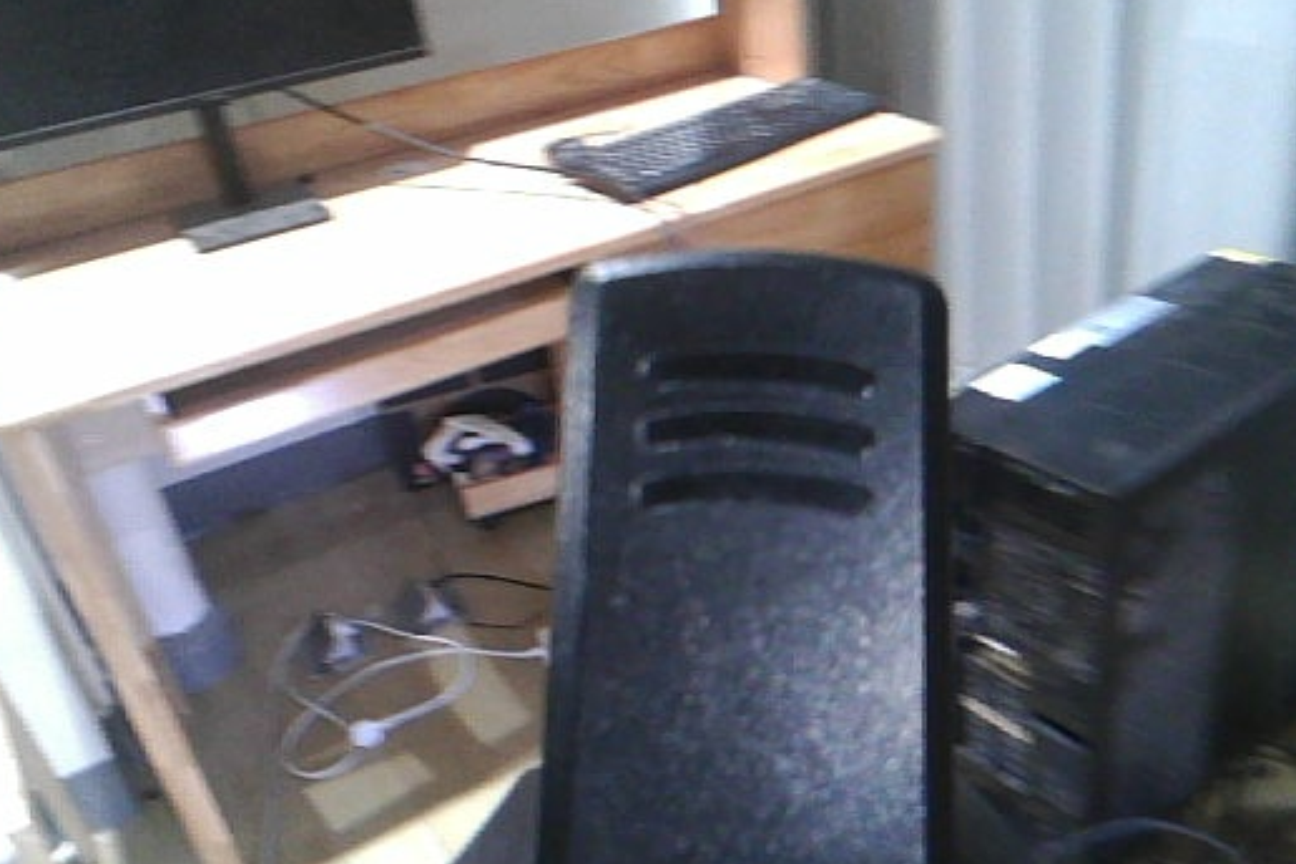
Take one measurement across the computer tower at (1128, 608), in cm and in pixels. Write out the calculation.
Real size ≈ 66.9 cm
Edges: (1082, 827), (1202, 259)
Apparent size = √((1202 - 1082)² + (827 - 259)²) = 581 px
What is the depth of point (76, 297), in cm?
135.4
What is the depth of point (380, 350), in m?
1.28
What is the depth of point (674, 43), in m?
1.86
